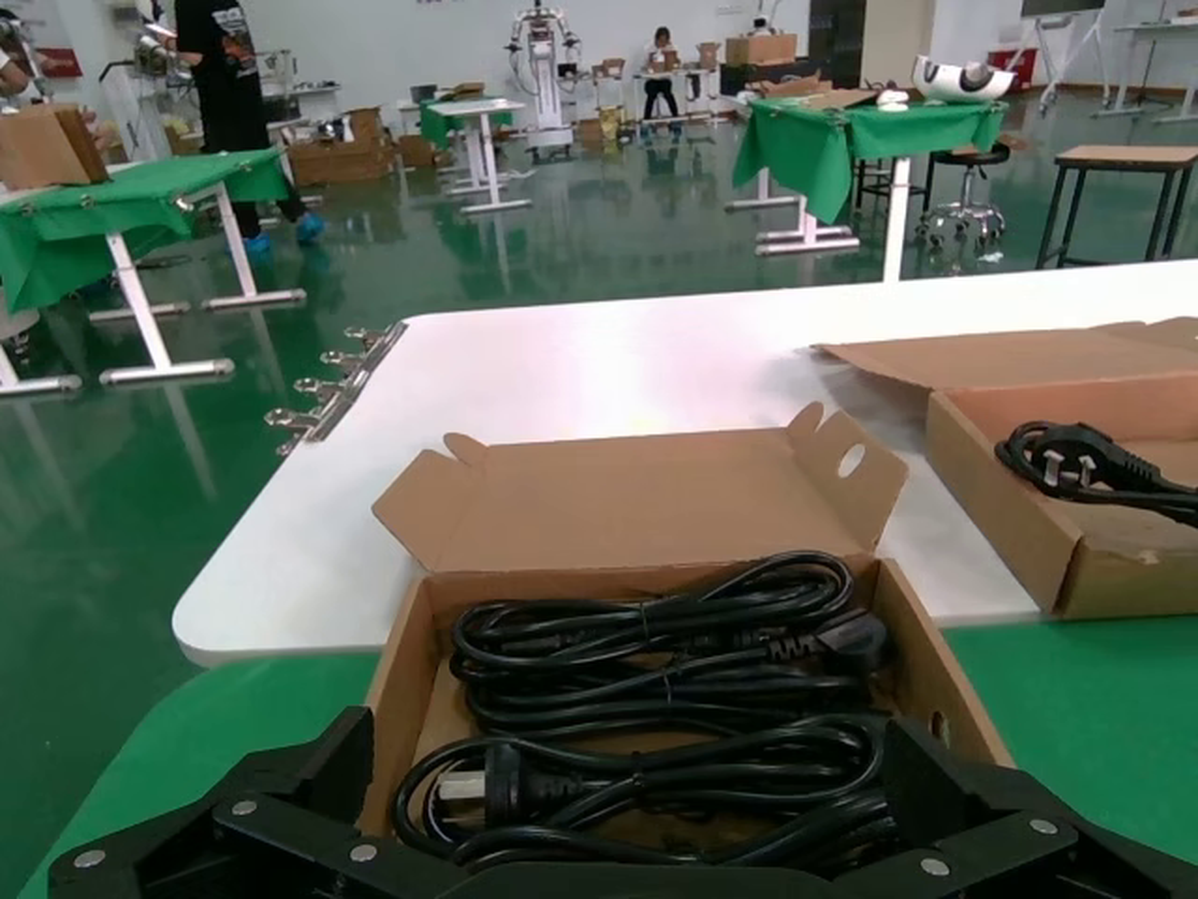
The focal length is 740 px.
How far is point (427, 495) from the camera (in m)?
0.448
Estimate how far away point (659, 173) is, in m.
5.636
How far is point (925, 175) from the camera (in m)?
4.001
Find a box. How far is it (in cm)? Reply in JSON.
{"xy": [47, 145], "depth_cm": 251.2}
